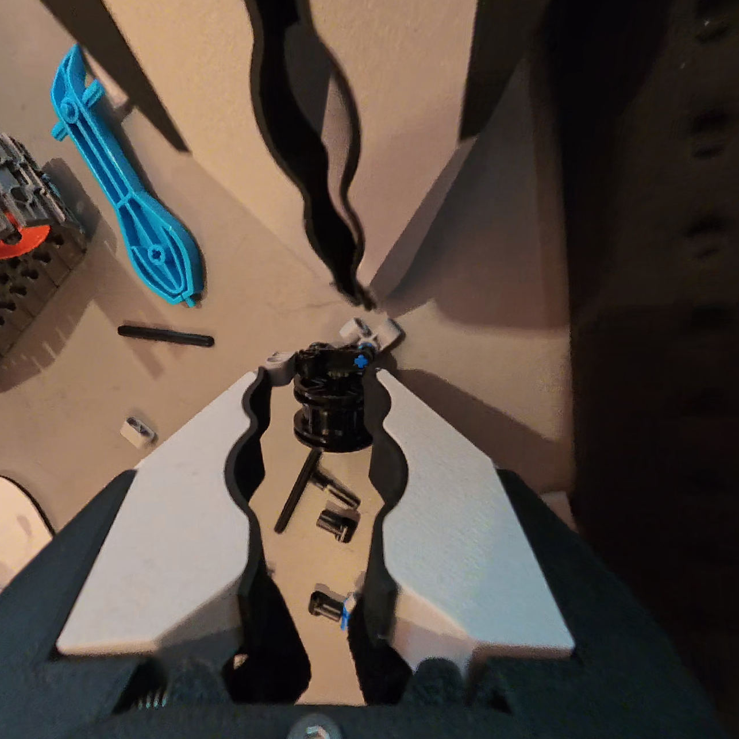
**At what distance from the camera does pixel column 77, row 589 appear?
A) 28 centimetres
B) 13 centimetres
C) 6 centimetres**
C

**between pixel column 291, row 233 and pixel column 220, row 206 which is further from camera
A) pixel column 291, row 233
B) pixel column 220, row 206**
B

**In this image, which is closer: pixel column 216, row 52 or pixel column 582, row 288?
A) pixel column 216, row 52
B) pixel column 582, row 288**
A

**Estimate how far from the lens pixel column 610, row 345 is.
A) 33 centimetres
B) 21 centimetres
C) 13 centimetres**
C

**From where this photo was taken, how far away is pixel column 537, row 44?
A) 2 centimetres
B) 14 centimetres
C) 8 centimetres
D) 4 centimetres**
B

**Give me the direct distance from pixel column 220, row 206 to pixel column 216, row 52.
A) 5 centimetres
B) 9 centimetres
C) 17 centimetres**
B

